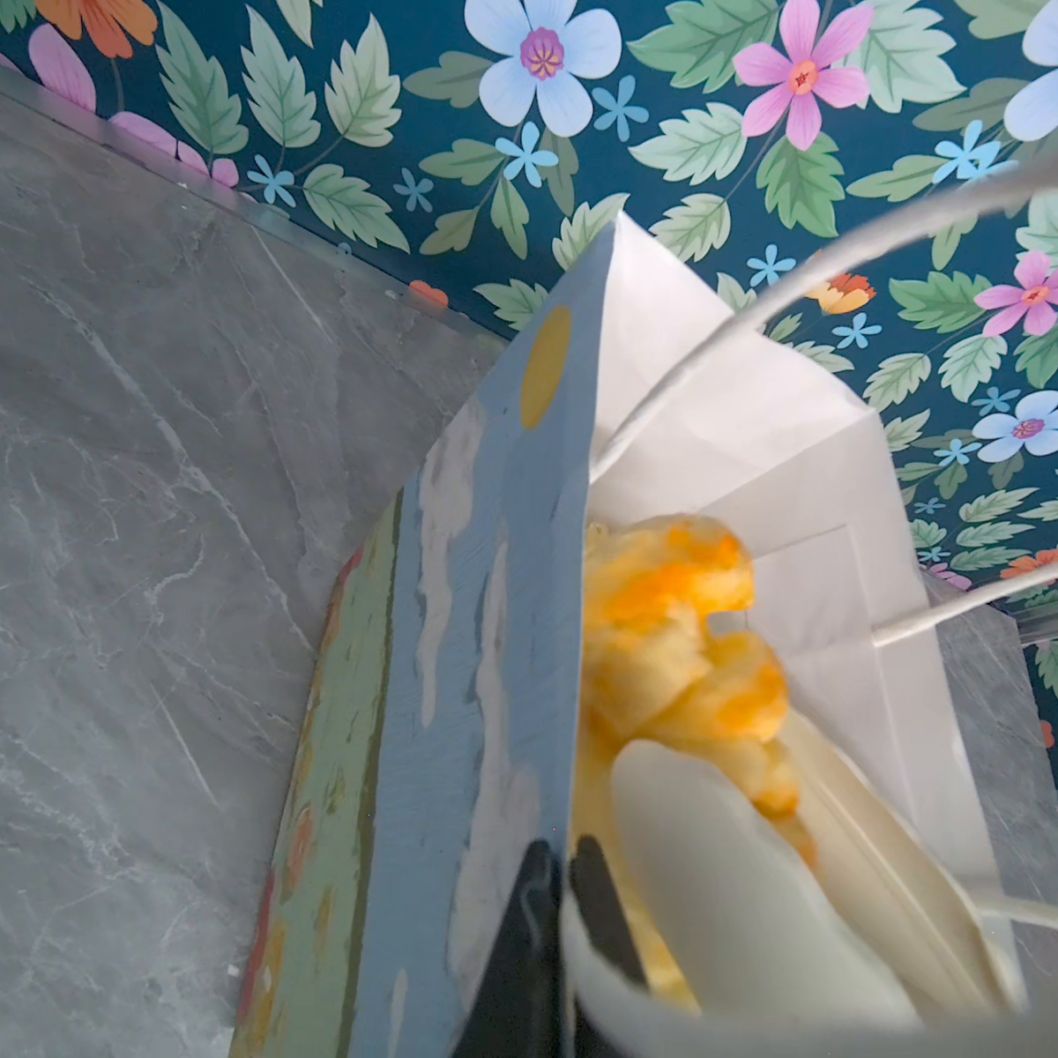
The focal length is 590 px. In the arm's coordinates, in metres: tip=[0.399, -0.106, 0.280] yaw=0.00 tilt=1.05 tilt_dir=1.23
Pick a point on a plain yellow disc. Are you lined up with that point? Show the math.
Plain yellow disc: at (545, 365)
Where the gripper would land if lowered vertically: (496, 876)
Error right in the picture ≈ -0.003 m
Error up in the picture ≈ 0.102 m
Picture right, in the arm's axes = (cos(yaw), sin(yaw)) = (cos(0.00), sin(0.00)) = (1.000, 0.000)
Picture up, in the arm's axes = (-sin(yaw), cos(yaw)) = (0.000, 1.000)
Move = error right · picture right + error up · picture up = -0.003 · (1.000, 0.000) + 0.102 · (0.000, 1.000) = (-0.003, 0.102) m
Target = tip + move = (0.399, -0.106) + (-0.003, 0.102) = (0.396, -0.004) m
Distance to move = √((-0.003)² + 0.102²) = 0.102 m
Lined up (within 0.02 m)? 0.102 ≥ 0.02, so no
